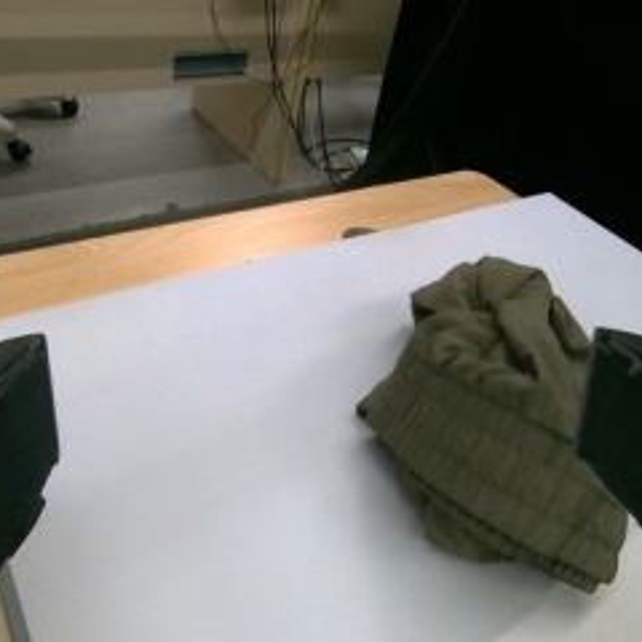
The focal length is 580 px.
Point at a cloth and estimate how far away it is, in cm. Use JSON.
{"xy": [472, 407], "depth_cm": 26.5}
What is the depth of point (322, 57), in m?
1.661
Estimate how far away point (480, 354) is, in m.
0.286
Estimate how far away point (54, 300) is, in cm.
43.7
